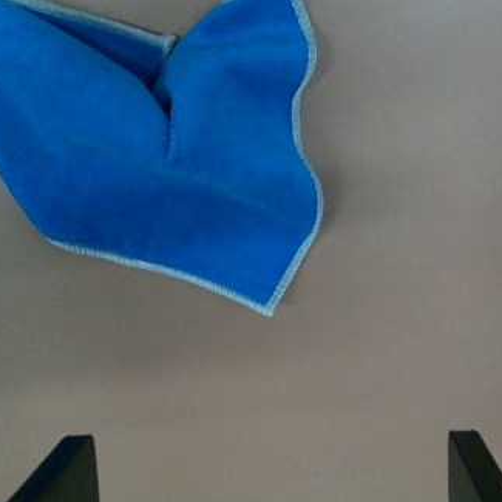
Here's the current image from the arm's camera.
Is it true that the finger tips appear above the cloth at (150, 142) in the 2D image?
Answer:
no
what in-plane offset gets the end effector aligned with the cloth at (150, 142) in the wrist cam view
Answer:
left 0.067 m, then up 0.084 m
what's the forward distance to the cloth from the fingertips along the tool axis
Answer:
0.137 m
